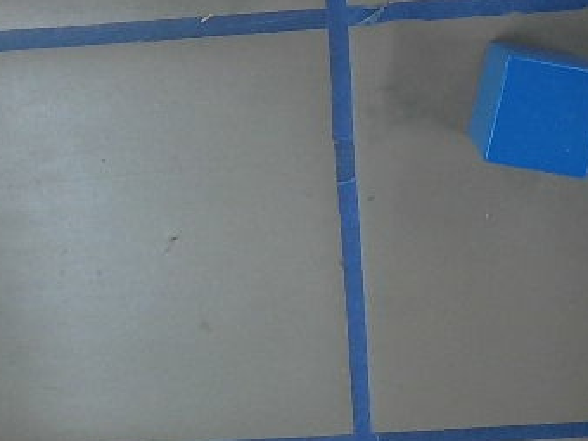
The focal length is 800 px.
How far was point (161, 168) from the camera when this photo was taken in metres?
0.416

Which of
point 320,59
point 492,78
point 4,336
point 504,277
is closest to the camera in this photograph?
point 492,78

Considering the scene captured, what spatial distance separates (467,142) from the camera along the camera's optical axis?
40.2cm

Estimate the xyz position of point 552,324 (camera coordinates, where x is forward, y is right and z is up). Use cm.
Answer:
(43.2, 14.0, -5.6)

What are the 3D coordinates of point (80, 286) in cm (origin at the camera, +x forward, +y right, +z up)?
(44.1, -11.4, -3.5)

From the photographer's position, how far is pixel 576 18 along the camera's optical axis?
0.378 metres

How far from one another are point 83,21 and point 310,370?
0.219 metres

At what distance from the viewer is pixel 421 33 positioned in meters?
0.385

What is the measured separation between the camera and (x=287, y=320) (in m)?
0.441

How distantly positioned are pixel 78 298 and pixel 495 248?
22.5 centimetres

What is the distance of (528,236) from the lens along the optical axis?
416mm

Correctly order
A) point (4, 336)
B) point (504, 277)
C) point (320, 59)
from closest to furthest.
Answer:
point (320, 59) → point (504, 277) → point (4, 336)

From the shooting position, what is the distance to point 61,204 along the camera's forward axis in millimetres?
426

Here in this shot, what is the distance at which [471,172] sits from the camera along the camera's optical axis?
40.7cm

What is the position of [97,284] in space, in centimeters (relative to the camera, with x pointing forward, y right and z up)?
(44.0, -10.5, -3.4)

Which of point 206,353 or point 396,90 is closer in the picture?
point 396,90

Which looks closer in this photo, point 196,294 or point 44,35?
point 44,35

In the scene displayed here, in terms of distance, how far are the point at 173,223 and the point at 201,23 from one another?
0.106 meters

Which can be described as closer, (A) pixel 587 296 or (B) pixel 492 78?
(B) pixel 492 78

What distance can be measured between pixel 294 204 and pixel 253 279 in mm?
48

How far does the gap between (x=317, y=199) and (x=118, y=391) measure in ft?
0.522

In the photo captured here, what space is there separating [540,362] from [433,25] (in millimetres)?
194

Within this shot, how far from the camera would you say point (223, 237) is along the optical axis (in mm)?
427
